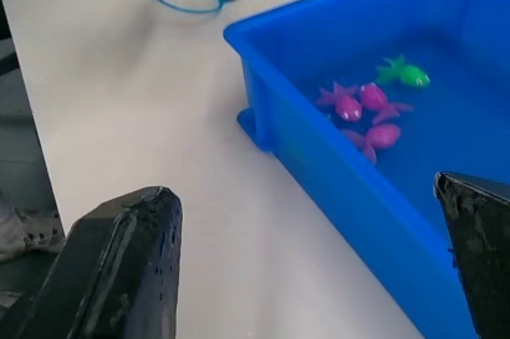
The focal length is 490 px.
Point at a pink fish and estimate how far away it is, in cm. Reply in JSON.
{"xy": [341, 98], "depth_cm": 34.6}
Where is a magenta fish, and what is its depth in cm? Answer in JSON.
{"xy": [375, 101], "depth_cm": 34.1}
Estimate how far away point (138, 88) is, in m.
0.413
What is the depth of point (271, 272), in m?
0.286
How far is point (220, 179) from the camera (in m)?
0.337
